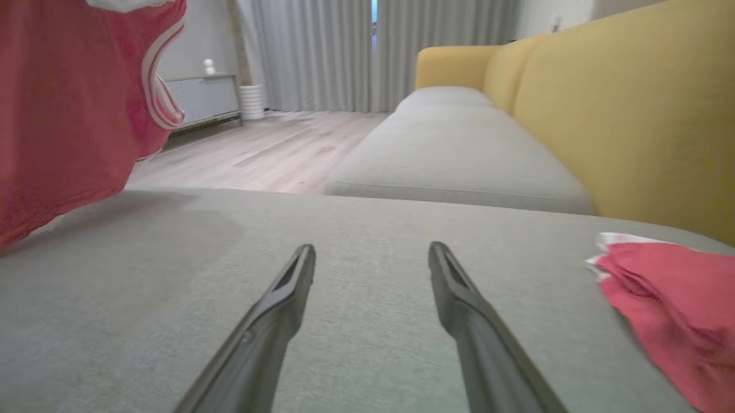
what's the real distance point (486, 23) to point (424, 127)
(in centimetres) Tell me briefly. Around 291.1 centimetres, point to point.
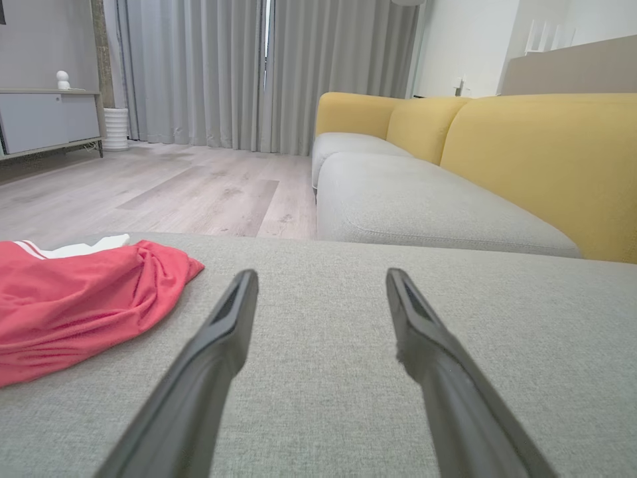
what's the real distance point (425, 54) to point (179, 284)
(in centimetres) Tell me briefly. Around 336.0 centimetres, point to point.
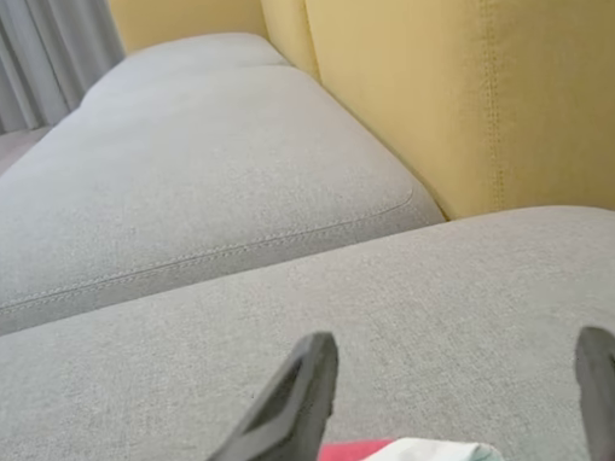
what's the real distance point (521, 178) to point (515, 39)
(in centimetres) Tell me briefly. Around 12.5 centimetres, point to point.
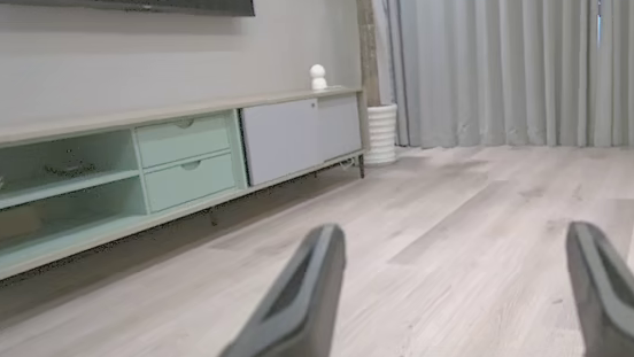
what's the real distance point (439, 24) to point (346, 191)
(in centimetres) Tell me briefly. Around 162.5 centimetres, point to point.
